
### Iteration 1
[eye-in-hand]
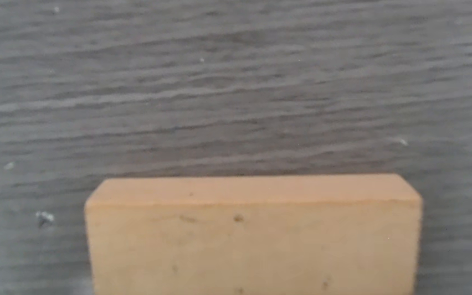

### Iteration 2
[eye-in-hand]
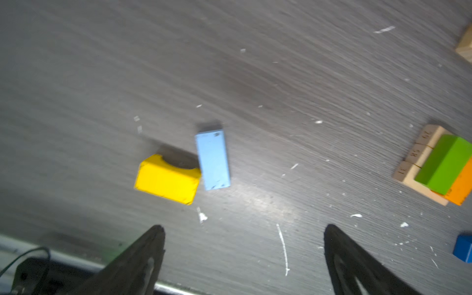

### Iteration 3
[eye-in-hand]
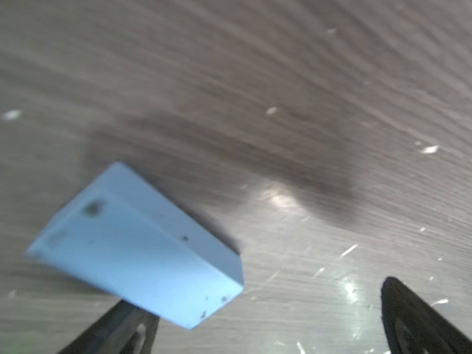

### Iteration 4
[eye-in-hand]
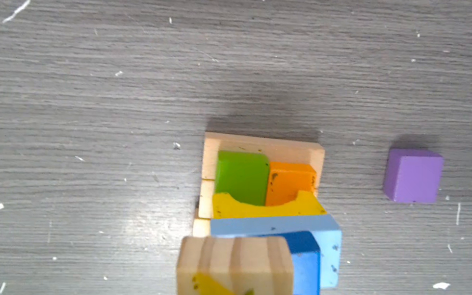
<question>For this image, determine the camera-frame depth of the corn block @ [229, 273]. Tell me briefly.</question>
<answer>Close to 7.9 cm.</answer>
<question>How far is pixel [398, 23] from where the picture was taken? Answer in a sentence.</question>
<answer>I'd estimate 19.9 cm.</answer>
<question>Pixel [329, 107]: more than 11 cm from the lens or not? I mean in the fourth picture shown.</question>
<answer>Yes</answer>
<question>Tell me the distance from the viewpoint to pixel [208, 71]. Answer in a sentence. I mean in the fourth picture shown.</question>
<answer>The depth is 19.5 cm.</answer>
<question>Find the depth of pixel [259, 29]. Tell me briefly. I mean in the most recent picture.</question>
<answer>19.1 cm or so.</answer>
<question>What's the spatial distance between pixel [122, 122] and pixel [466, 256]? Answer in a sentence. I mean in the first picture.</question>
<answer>That's roughly 9.7 cm.</answer>
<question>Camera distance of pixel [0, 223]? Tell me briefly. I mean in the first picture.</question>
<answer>Maybe 10.0 cm.</answer>
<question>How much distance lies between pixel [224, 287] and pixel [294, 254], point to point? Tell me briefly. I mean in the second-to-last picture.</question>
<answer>3.8 cm or so.</answer>
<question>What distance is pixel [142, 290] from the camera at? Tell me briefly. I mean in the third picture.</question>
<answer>8.0 cm.</answer>
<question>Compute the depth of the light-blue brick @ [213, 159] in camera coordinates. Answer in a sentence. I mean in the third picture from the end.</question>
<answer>The light-blue brick @ [213, 159] sits about 17.9 cm away.</answer>
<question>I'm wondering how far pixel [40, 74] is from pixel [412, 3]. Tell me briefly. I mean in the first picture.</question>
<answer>approx 8.9 cm</answer>
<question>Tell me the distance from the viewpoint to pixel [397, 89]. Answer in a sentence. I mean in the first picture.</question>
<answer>The camera is 8.9 cm from pixel [397, 89].</answer>
